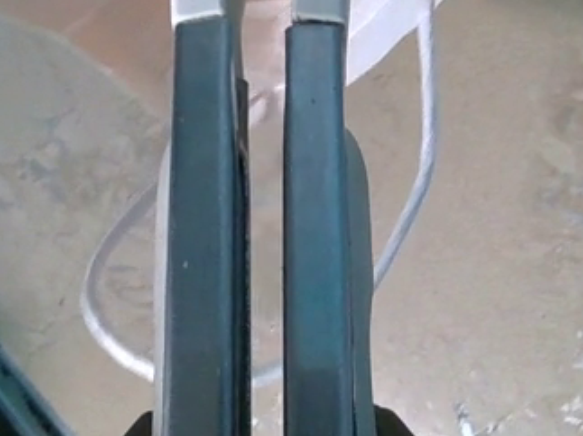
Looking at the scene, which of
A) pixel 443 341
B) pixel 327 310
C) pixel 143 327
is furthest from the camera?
pixel 143 327

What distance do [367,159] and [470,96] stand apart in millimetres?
54

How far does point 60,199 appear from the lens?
442 mm

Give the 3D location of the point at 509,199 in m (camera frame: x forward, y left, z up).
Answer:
(0.294, -0.089, 0.008)

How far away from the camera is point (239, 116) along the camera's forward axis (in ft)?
0.286

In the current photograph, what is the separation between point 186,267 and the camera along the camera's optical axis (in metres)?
0.080

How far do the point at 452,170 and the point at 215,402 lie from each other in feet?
0.812

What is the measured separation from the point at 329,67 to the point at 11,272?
42.6cm

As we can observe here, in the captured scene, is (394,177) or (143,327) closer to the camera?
(394,177)

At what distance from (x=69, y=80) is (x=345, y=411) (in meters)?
0.411

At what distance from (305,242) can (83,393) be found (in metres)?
0.372

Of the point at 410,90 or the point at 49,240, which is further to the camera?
the point at 49,240

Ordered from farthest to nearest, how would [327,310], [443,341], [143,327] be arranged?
[143,327] > [443,341] > [327,310]

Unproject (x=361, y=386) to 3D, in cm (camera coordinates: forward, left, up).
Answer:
(8.3, -0.8, -1.9)

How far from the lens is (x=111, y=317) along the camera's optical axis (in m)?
0.410

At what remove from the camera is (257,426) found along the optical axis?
13.66 inches

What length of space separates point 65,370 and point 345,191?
1.263 feet

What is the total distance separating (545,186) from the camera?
0.287 meters

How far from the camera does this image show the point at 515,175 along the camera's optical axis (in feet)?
0.963

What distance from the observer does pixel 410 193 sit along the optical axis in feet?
1.042

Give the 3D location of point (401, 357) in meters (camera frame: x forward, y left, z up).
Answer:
(0.314, -0.048, -0.061)

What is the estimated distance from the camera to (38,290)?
44.7 centimetres
